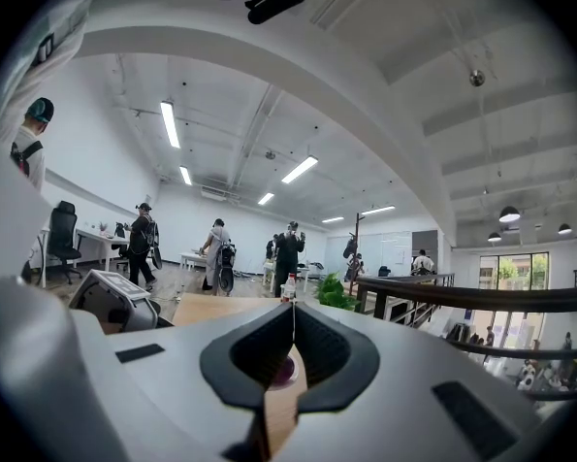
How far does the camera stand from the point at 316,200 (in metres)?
6.161

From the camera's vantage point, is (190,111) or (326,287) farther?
(190,111)

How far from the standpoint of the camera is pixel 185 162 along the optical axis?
410.5cm

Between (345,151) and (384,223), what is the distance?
10.932ft

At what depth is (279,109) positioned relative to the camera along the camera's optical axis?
2309 mm

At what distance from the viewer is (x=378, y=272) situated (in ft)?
14.722

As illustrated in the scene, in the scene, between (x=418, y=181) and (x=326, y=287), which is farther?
(x=418, y=181)

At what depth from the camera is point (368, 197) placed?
16.259ft

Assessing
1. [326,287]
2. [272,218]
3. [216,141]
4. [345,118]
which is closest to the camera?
[326,287]

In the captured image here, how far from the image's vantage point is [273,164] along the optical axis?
420.4cm

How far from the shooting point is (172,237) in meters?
4.963

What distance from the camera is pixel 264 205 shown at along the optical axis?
649.6 cm

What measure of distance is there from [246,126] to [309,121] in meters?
1.305

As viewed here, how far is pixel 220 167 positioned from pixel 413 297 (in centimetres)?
535.8

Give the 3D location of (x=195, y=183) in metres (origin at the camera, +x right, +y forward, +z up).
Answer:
(-3.387, 4.712, 1.706)

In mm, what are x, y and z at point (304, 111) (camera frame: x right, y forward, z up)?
(278, 2306, 2262)

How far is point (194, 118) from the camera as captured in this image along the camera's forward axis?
2386 millimetres

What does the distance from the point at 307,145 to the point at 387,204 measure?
401.1 centimetres

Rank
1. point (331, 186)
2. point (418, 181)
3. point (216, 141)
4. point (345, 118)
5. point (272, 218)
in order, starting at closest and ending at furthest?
1. point (345, 118)
2. point (418, 181)
3. point (216, 141)
4. point (331, 186)
5. point (272, 218)

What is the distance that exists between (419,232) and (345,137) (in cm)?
381.1

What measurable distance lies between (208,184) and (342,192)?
5.210 metres

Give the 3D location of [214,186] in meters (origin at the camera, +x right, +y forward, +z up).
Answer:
(-2.940, 5.387, 1.756)

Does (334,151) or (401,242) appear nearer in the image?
(334,151)
